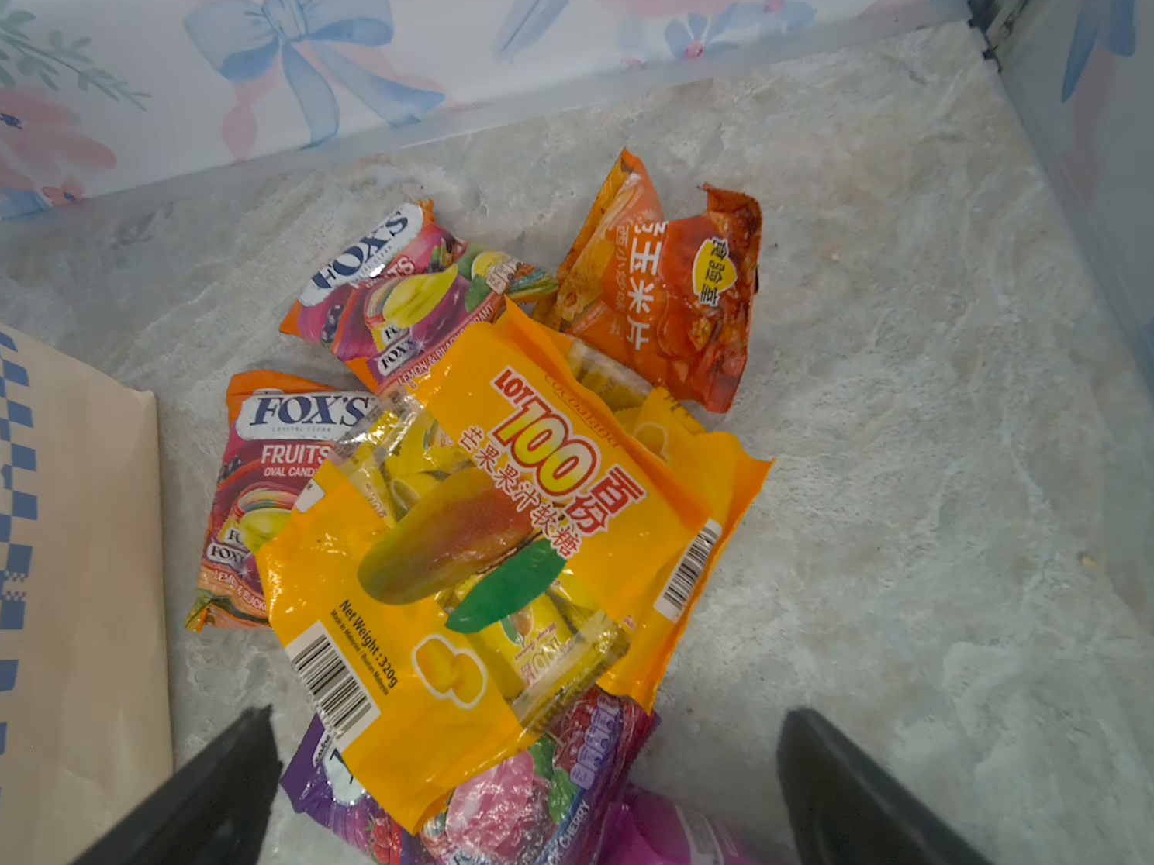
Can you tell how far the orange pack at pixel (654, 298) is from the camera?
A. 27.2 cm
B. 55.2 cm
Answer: A
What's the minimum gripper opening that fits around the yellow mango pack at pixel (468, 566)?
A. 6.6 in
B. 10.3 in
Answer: A
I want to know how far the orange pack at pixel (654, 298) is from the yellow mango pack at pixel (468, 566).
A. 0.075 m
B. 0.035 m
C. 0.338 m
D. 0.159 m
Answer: D
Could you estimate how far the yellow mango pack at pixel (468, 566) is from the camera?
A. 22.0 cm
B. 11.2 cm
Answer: A
